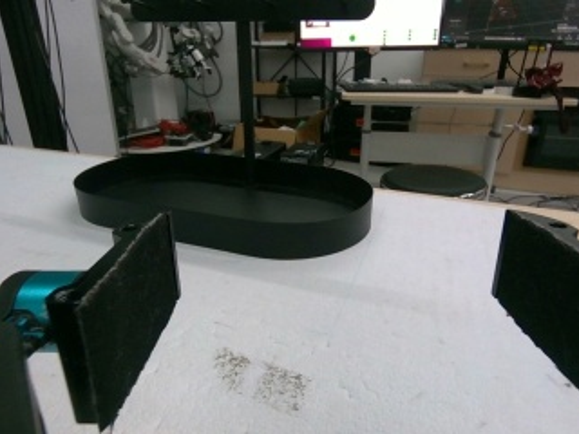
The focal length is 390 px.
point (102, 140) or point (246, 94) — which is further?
point (102, 140)

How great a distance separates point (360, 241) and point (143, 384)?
194mm

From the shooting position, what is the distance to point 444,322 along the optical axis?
223 millimetres

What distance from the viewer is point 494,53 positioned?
214.8 cm

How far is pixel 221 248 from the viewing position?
1.005 ft

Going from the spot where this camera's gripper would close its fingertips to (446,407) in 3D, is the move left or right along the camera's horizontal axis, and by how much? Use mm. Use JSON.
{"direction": "right", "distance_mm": 58}

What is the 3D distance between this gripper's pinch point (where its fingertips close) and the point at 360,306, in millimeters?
139

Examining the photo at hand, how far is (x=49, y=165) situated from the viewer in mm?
542

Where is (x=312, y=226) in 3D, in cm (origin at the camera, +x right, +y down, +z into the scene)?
(1.6, 0.7, 28.5)

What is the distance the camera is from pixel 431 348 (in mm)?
204

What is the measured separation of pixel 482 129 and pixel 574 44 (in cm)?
79.9

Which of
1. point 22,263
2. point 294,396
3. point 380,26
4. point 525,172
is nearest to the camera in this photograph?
point 294,396

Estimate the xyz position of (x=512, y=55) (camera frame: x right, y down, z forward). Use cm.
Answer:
(94.6, -68.6, 164.1)

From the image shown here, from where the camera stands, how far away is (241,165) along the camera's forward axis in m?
0.447

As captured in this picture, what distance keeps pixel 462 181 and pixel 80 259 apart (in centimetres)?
112.2

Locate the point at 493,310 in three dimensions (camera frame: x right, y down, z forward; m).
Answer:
(0.122, 0.056, 0.233)

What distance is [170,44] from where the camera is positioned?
2957mm

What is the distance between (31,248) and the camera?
312mm

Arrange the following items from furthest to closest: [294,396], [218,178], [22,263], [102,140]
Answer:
[102,140], [218,178], [22,263], [294,396]

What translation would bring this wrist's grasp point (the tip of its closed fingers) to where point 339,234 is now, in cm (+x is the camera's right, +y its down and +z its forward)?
(2.7, 0.7, 18.4)

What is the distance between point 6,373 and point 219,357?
0.159m

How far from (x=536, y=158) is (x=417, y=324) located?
8.255ft

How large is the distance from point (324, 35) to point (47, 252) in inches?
63.71

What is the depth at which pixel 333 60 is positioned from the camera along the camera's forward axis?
305.5 centimetres

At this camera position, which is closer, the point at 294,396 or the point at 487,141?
the point at 294,396

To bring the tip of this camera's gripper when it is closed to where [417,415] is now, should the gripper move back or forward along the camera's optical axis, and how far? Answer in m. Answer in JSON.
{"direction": "forward", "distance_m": 0.054}

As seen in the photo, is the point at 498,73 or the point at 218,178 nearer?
the point at 218,178
